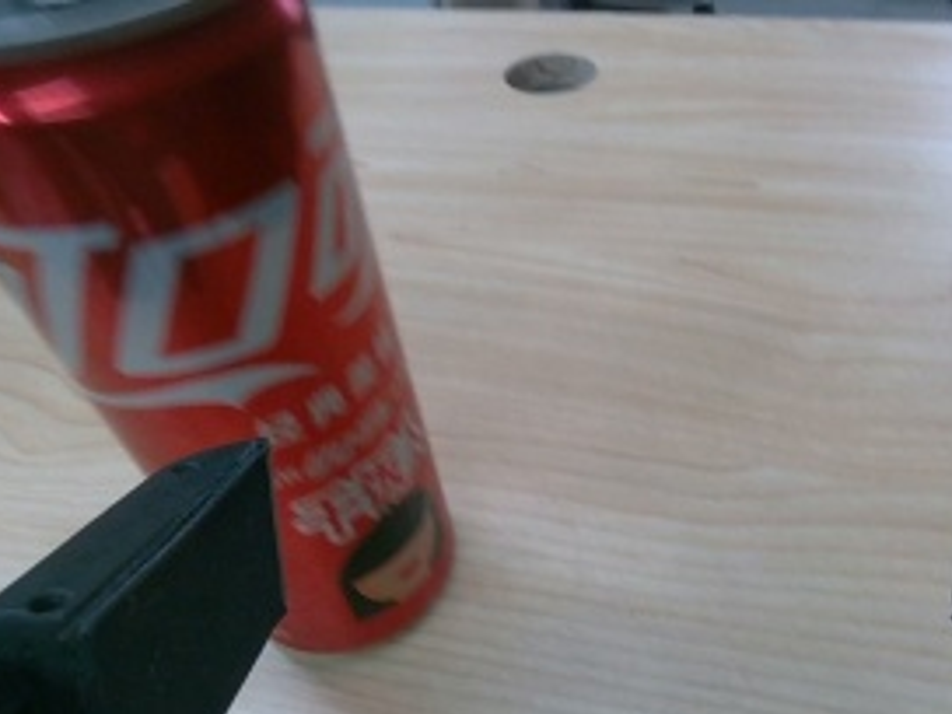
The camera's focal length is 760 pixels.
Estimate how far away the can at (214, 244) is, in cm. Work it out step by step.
Actual size: about 5.3 cm
Opposite edges: (61, 355), (344, 150)
Apparent size = sqrt((344 - 61)^2 + (355 - 150)^2) = 349 px
Distance = focal length * actual size / apparent size = 760 * 5.3 / 349 = 11.5 cm
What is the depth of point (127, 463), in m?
0.238
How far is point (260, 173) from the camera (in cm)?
10.4
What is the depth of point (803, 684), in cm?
17.8
